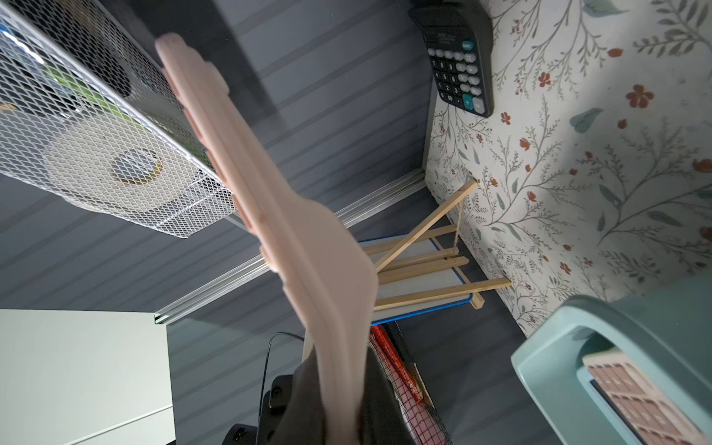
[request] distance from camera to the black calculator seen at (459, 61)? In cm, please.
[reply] 32.7 cm
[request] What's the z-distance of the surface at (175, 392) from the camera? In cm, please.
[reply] 72.0 cm
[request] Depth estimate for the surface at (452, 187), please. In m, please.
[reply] 0.569 m
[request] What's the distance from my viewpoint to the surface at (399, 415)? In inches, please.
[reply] 2.6 in
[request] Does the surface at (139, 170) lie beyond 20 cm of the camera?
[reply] Yes
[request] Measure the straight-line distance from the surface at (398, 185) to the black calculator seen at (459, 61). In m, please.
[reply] 0.442 m
